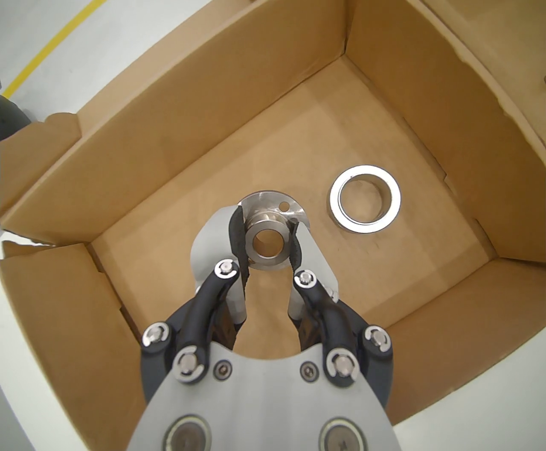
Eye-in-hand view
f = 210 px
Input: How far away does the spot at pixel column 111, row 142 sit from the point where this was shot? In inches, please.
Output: 5.3 in.
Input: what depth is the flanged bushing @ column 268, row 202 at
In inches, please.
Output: 5.2 in.
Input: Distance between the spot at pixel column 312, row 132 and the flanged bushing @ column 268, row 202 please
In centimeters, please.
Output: 7.9 cm.
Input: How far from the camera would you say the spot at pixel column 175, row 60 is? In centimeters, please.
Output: 11.9 cm.
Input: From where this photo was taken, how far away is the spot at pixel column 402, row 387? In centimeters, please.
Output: 10.6 cm.
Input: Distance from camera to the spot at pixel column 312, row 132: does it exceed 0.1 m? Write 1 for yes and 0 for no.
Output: 1
